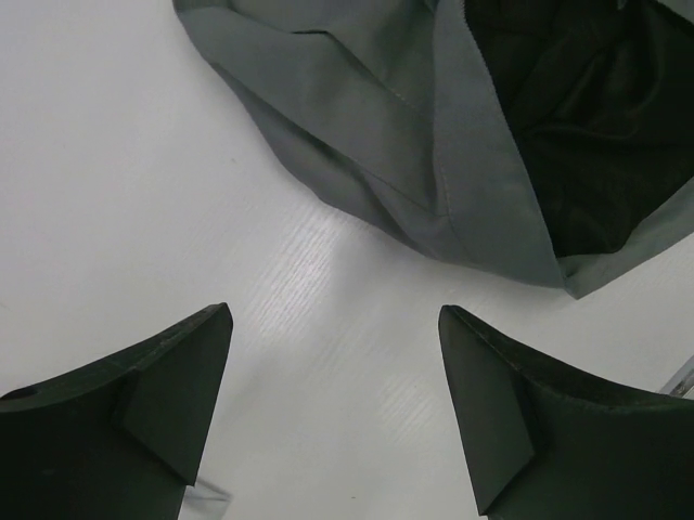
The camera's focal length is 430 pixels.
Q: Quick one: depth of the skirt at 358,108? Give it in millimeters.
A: 237 millimeters or so.
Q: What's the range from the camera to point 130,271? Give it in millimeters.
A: About 298 millimeters from the camera.
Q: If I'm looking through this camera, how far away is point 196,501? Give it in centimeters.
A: It's about 30.4 centimeters away.
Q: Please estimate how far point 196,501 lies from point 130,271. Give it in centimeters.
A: Somewhere around 17.2 centimeters.
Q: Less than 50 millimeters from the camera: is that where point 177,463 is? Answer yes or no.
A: no
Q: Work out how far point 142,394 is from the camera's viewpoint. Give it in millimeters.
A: Around 87 millimeters.
